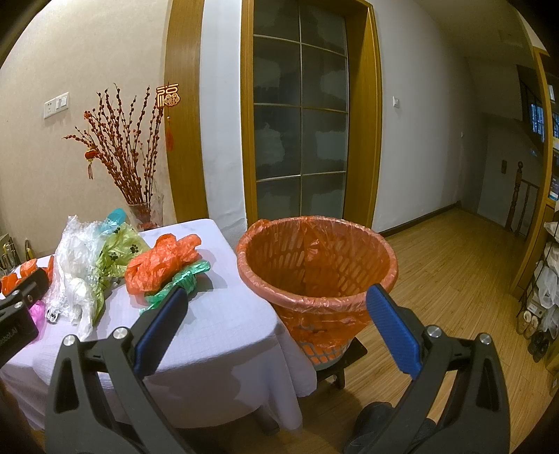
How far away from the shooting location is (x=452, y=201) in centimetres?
253.4

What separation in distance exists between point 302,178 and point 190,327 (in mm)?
1439

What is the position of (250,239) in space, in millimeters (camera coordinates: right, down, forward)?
(-51, 22, 400)

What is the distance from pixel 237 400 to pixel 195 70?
1.108 meters

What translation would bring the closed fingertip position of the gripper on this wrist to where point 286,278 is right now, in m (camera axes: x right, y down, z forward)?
(0.019, 0.084, 0.372)

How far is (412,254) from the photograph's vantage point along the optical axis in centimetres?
157.2

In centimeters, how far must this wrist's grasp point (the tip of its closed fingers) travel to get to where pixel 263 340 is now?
12.1

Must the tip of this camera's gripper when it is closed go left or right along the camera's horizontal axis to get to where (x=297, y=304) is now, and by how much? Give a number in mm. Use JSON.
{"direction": "right", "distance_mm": 22}

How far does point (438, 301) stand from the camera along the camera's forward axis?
104.5 cm

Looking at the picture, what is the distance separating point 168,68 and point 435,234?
2636 millimetres

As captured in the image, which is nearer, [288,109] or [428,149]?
[288,109]

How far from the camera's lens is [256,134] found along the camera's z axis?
50.23 inches

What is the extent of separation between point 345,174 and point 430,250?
107.5 centimetres

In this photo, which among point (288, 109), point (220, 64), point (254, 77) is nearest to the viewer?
point (220, 64)

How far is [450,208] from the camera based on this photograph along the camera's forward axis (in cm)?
262.7

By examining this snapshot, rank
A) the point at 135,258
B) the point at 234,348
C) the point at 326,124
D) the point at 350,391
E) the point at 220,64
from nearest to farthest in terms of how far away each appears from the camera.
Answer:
the point at 234,348, the point at 135,258, the point at 350,391, the point at 220,64, the point at 326,124

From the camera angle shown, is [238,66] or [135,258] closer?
[135,258]

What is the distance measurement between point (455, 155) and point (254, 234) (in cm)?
323.9

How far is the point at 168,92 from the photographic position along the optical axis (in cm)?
40.8

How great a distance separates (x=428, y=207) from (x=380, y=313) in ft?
8.919

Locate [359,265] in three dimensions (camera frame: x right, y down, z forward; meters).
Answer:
(0.181, 0.084, 0.446)

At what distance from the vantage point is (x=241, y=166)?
1.014 meters

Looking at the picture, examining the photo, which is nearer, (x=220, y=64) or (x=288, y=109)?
(x=220, y=64)

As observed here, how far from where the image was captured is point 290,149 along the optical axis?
1.421 meters

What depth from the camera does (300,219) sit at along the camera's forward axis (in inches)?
19.05

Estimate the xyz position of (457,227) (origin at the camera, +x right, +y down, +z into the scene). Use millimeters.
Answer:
(2308, -11, 2049)

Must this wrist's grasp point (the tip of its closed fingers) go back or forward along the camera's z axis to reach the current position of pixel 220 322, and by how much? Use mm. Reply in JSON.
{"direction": "forward", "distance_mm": 104}
